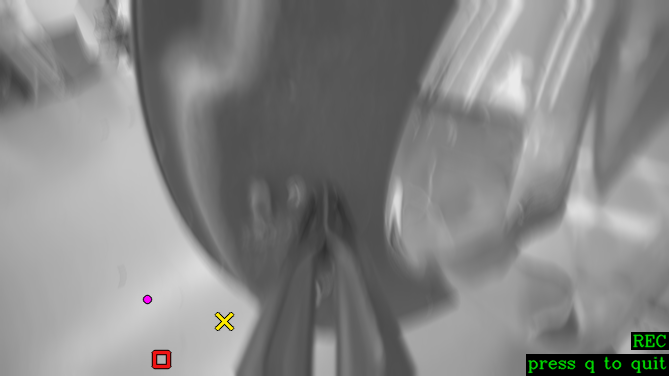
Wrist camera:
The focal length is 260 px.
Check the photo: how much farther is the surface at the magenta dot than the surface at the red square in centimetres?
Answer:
Approximately 11.4 centimetres
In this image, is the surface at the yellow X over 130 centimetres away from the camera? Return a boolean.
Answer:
False
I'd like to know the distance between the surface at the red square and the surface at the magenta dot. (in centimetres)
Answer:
Approximately 18.4 centimetres
